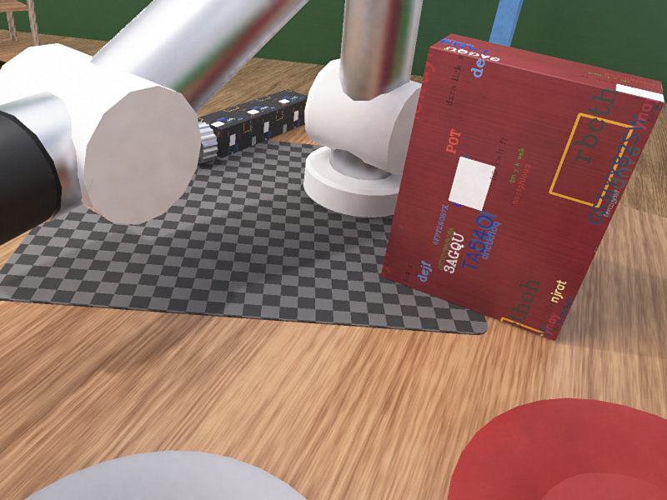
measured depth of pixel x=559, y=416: 402 mm
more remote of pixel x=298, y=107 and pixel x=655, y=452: pixel x=298, y=107
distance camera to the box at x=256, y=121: 730 mm
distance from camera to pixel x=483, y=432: 379 mm
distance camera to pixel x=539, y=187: 435 mm
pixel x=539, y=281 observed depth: 471 mm
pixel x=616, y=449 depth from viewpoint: 391 mm
